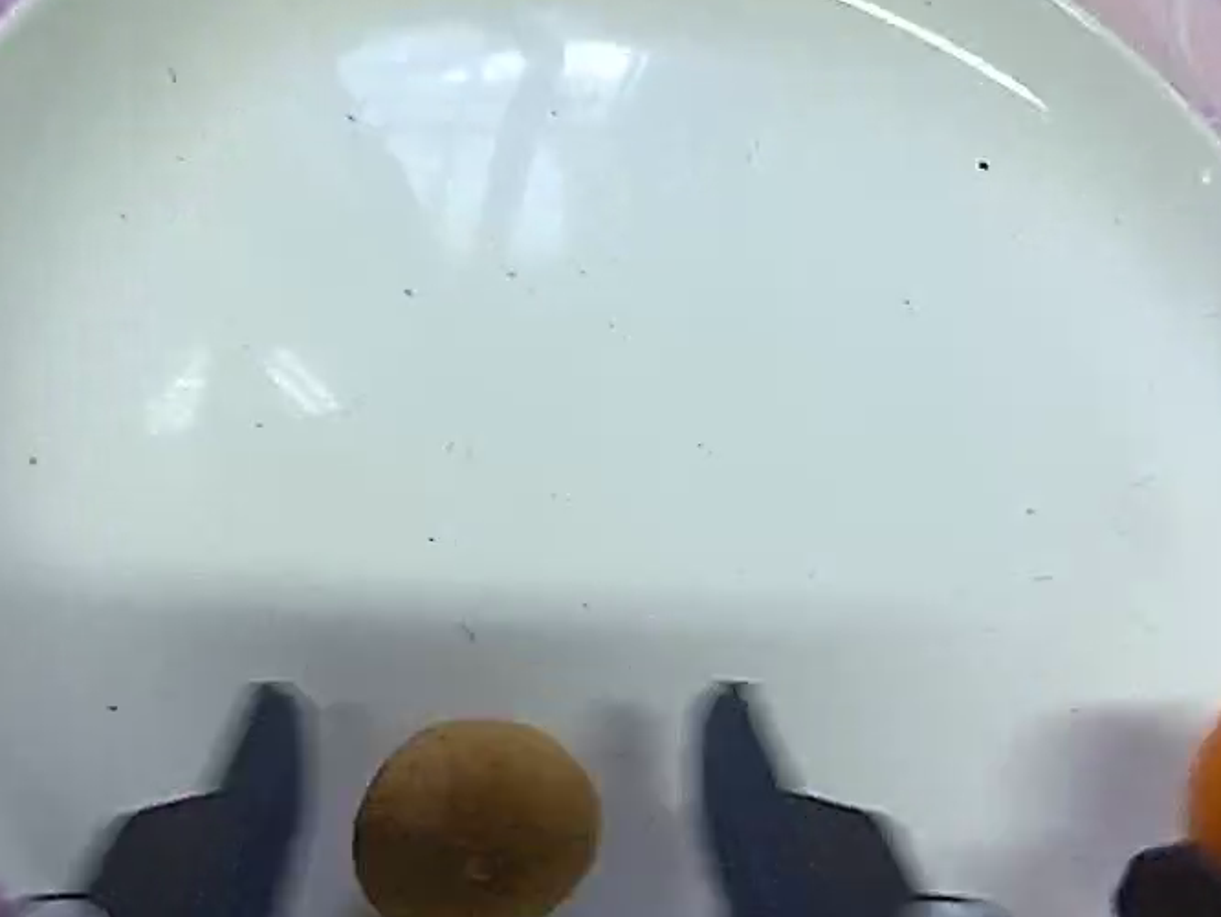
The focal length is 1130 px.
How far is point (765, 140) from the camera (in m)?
0.212
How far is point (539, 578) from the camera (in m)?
0.159
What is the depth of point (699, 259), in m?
0.194
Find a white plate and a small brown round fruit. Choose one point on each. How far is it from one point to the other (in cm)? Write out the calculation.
White plate: at (569, 279), depth ≈ 18.7 cm
Small brown round fruit: at (477, 824), depth ≈ 11.0 cm
Offset across the image ≈ 6.7 cm
Depth offset = 18.7 - 11.0 = 7.7 cm
Distance = √(offset across the image² + depth offset²) = √(6.7² + 7.7²) = 10.2 cm
